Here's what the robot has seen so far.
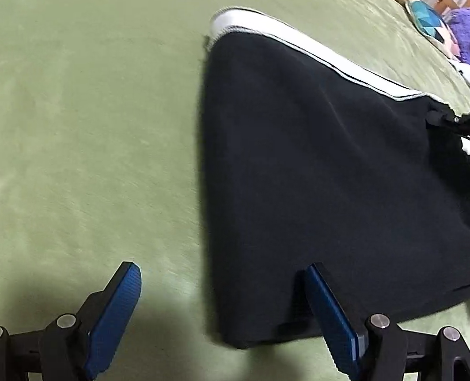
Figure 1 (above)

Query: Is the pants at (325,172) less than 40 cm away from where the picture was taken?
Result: Yes.
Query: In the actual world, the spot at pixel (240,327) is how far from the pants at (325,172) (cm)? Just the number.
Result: 10.9
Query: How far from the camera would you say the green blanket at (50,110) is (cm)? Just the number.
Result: 15.4
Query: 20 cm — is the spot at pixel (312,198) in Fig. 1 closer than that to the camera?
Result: Yes.
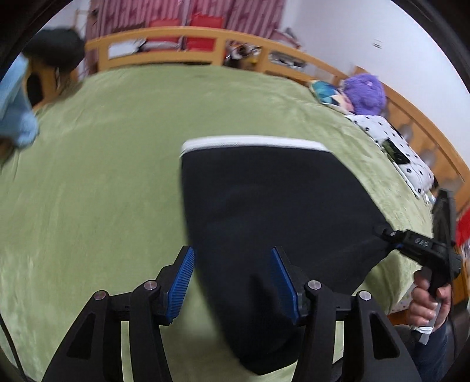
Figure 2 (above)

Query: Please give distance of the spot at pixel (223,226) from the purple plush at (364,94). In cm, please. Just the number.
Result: 136.5
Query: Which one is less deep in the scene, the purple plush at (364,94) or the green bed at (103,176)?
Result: green bed
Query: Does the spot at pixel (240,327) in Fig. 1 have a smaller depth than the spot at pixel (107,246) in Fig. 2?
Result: Yes.
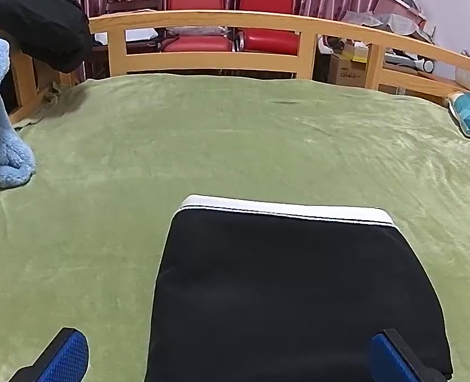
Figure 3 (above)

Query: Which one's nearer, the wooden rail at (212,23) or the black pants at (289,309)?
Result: black pants
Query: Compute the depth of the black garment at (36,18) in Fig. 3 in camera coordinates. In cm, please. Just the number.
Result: 63.6
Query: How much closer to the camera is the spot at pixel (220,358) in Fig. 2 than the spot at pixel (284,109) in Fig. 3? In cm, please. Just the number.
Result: 79.9
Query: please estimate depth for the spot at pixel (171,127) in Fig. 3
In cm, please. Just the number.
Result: 81.2
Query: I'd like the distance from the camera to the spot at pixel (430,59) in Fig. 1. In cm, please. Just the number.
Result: 57.7
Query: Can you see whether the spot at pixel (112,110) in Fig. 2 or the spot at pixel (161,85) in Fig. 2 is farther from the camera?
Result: spot at pixel (161,85) in Fig. 2
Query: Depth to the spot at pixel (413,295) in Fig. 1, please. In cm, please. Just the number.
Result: 15.8
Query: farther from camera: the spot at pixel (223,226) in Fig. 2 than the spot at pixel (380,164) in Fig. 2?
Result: No.
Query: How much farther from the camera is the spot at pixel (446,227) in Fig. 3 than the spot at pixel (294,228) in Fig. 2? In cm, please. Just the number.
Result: 35.0
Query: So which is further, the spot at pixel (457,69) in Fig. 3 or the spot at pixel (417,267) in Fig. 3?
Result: spot at pixel (457,69) in Fig. 3
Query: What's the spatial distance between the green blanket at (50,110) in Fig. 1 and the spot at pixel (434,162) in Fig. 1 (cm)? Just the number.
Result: 34.1
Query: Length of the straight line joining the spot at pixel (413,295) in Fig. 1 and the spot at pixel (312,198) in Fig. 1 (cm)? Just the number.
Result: 11.1
